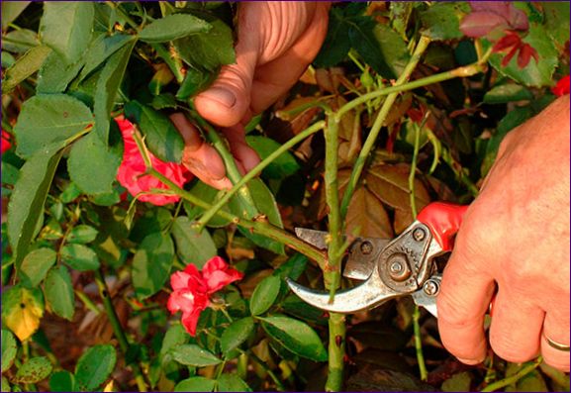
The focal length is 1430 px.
Operator: What's the pruning shears's width? [mm] A rough figure will do. Tell me briefly.
Robot: About 58 millimetres, judging by the image.
Operator: Quick check: width of the thorny stem at (333, 256)? [mm] A rough figure will do. Tell me briefly.
Robot: Just about 8 millimetres.
Operator: How far off is the thorny stem at (333, 256) from the pruning shears at (390, 263)? [mm] A rough figure will do. Tell me briefly.
Robot: Around 41 millimetres, point to point.
